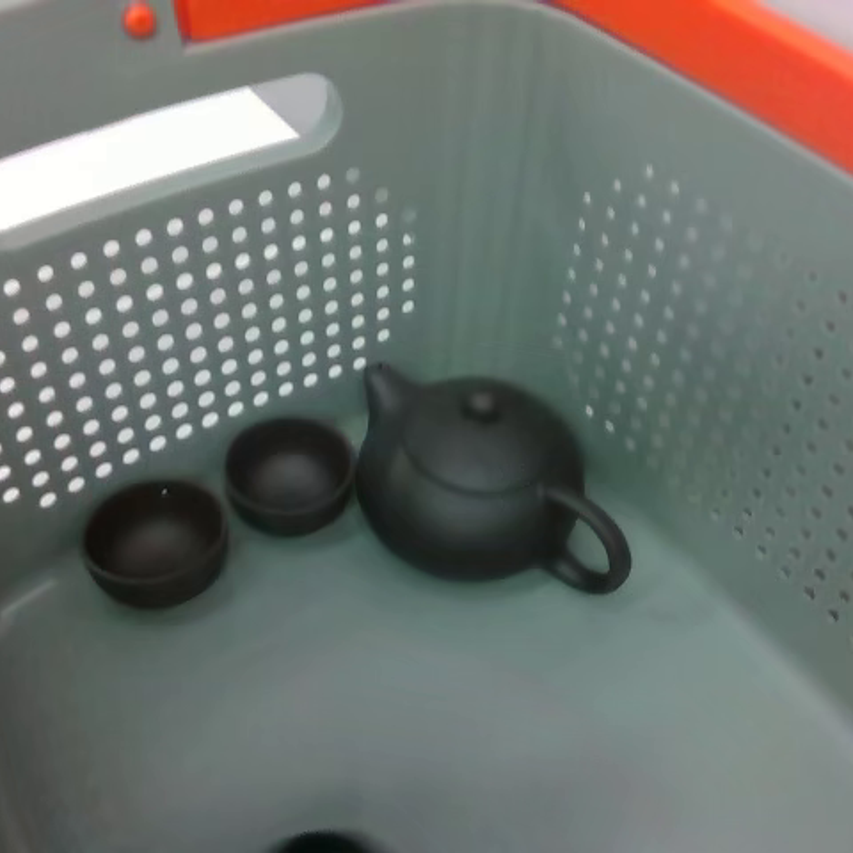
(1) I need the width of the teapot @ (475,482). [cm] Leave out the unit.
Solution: 8
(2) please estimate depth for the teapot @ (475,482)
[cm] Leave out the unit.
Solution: 37
